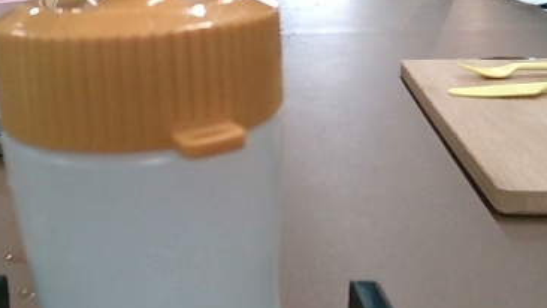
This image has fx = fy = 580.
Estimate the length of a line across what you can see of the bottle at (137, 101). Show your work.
Actual size ≈ 4.8 cm
Endpoints: (1, 108), (281, 95)
Size in the image = √((281 − 1)² + (108 − 95)²) = 280 px
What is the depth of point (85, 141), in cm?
8.7
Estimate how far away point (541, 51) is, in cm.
72.4
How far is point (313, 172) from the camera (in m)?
0.41
